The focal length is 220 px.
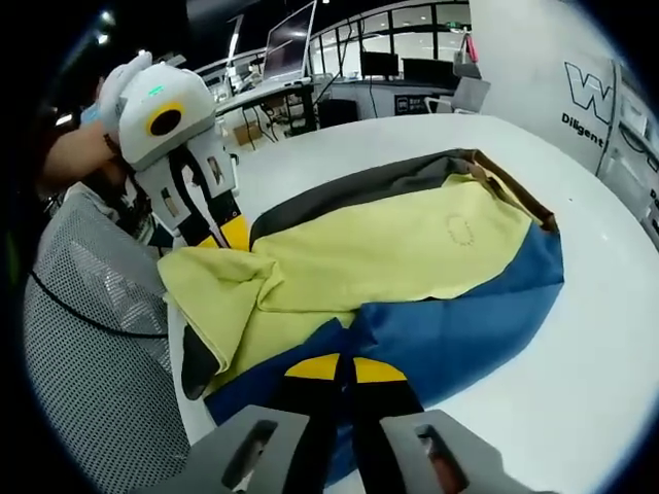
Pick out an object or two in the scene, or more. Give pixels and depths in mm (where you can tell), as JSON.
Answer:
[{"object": "garment", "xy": [412, 252], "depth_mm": 160}, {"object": "mesh chair", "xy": [94, 391]}]

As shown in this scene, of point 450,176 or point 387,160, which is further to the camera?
point 387,160

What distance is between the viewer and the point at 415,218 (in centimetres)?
18.2

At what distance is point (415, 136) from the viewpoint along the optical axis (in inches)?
14.55

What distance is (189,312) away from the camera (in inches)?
4.14

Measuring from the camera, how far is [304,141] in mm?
393

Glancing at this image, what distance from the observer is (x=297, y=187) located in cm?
26.0

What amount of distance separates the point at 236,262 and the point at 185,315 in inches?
2.12

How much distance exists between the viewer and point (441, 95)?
1617mm

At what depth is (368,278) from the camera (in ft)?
0.475

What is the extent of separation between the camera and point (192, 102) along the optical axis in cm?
9.2

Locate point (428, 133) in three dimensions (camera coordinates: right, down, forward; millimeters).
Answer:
(186, -267, 385)

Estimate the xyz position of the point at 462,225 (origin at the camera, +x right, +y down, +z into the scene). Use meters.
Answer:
(0.111, -0.029, 0.178)

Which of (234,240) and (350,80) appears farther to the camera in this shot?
(350,80)

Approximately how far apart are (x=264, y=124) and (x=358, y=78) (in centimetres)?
199.8

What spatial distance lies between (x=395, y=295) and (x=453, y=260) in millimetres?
60

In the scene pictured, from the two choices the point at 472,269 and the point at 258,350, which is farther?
the point at 472,269

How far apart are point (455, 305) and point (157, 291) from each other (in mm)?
283
